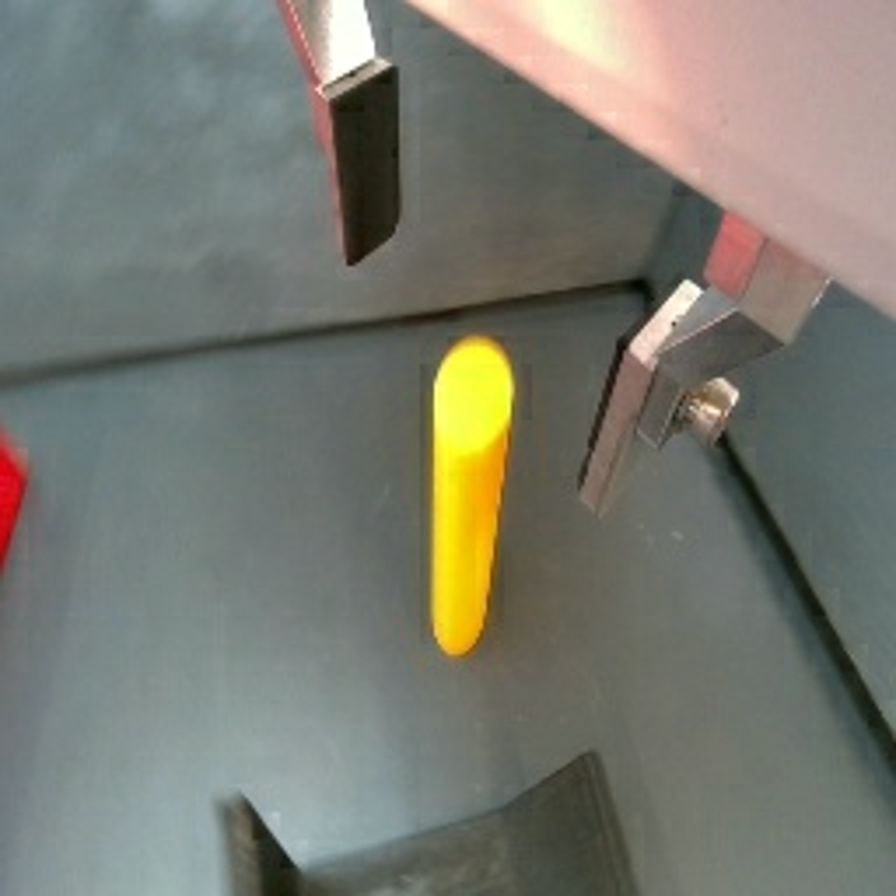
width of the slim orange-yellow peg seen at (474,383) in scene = 2 cm
